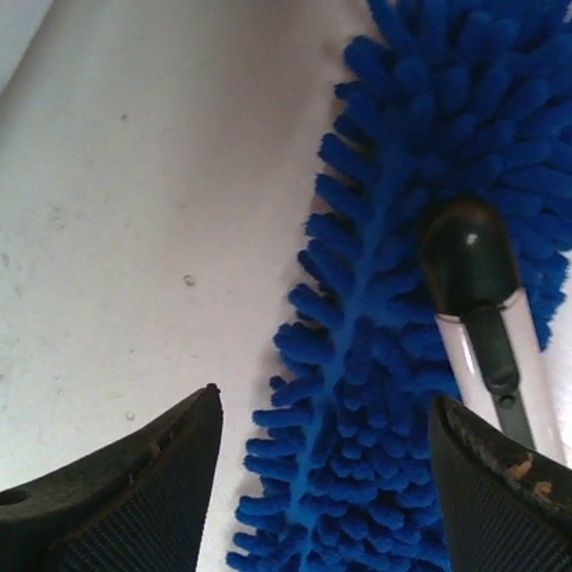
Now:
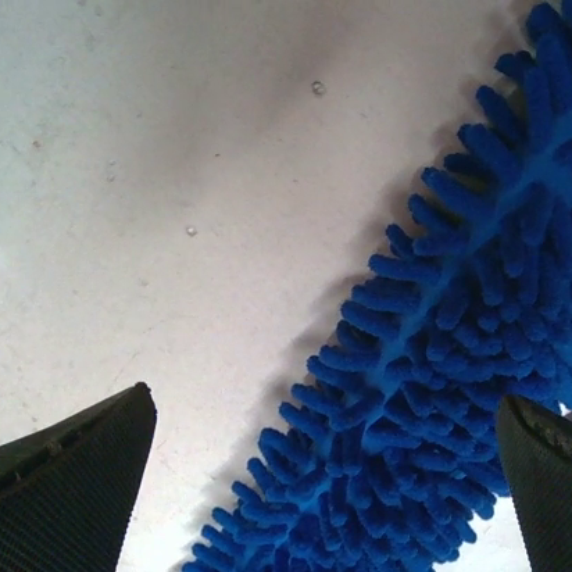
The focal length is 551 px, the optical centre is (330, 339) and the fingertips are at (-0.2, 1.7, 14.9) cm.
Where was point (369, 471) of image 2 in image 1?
out of view
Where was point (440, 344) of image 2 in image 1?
[325, 479]
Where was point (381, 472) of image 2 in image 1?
out of view
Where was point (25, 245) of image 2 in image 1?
[10, 457]
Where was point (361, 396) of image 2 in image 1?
[287, 532]
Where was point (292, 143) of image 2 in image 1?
[184, 327]
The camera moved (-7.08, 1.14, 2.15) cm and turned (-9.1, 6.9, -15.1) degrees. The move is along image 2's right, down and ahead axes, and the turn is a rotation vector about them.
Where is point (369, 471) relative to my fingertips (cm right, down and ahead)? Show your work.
Same point in image 1: out of view, so can't triangulate
Depth by eye ≈ 20.9 cm
Right of the camera = (x - centre x) · depth / focal length = (369 - 330) · 20.9 / 551 = 1.5 cm
Down from the camera = (y - centre y) · depth / focal length = (471 - 339) · 20.9 / 551 = 5.0 cm
From the fingertips = (right, down, depth) - fingertips = (1.5, 5.0, 20.9) - (-0.2, 1.7, 14.9) = (1.7, 3.3, 6.0) cm
Is that point where the fingertips would close? no
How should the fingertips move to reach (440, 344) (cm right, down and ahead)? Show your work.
Same point in image 1: (325, 479)
Lens distortion: small
With the camera's turn undone = (325, 479) rotated by (9.1, -6.9, 15.1) degrees = (235, 376)
Disparity in x = 235 - 440 = -205 px
Pixels from centre = 235 - 330 = -95 px
Depth = (focal length · move right - pixels from centre · move ahead) / disparity = (551 · (-7.08) - (-95) · 2.15) / (-205) = (-3901.08 - (-204.25)) / (-205) = -3696.83 / (-205) = 18.0 cm
Right of the camera = (x - centre x) · depth / focal length = (440 - 330) · 18.0 / 551 = 3.6 cm
Down from the camera = (y - centre y) · depth / focal length = (344 - 339) · 18.0 / 551 = 0.2 cm
From the fingertips = (right, down, depth) - fingertips = (3.6, 0.2, 18.0) - (-0.2, 1.7, 14.9) = (3.8, -1.5, 3.1) cm
Is that point where the fingertips would close? no
